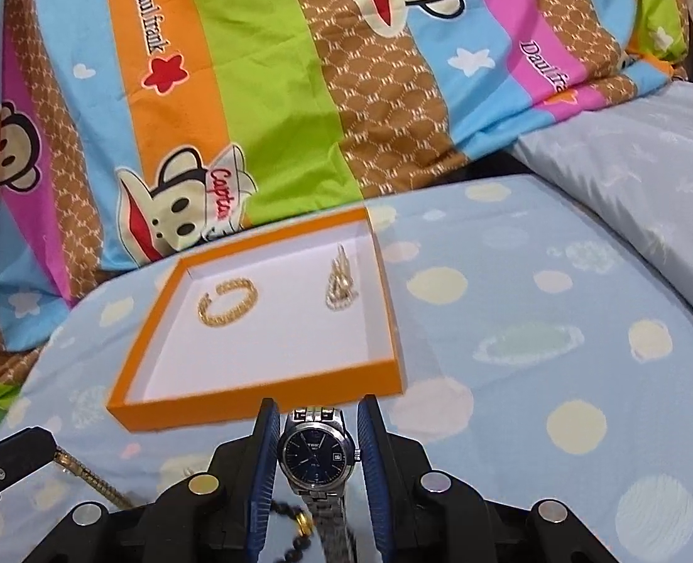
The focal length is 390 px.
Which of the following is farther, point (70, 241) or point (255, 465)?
point (70, 241)

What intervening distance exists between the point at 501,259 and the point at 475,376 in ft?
0.40

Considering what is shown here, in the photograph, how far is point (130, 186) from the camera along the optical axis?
0.47m

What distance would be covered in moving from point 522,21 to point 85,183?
738mm

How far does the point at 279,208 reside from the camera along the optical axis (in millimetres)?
487

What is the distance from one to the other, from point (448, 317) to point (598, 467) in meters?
0.15

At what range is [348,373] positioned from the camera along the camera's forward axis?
8.32 inches

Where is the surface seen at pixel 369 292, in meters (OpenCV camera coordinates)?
(0.018, 0.009, 0.312)

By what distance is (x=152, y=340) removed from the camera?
31.1 cm

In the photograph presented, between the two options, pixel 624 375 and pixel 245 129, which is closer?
pixel 624 375

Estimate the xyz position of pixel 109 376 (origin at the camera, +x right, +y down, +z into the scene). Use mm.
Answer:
(-224, 86, 310)

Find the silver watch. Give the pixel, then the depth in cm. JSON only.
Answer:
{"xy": [318, 458], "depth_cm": 10.1}

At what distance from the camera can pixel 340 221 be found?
1.256 feet

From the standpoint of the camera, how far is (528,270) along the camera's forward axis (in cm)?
28.3

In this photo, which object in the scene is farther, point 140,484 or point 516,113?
point 516,113

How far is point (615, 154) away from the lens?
0.33m

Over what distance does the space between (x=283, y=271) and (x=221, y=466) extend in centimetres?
30.2

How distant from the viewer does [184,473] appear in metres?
0.21
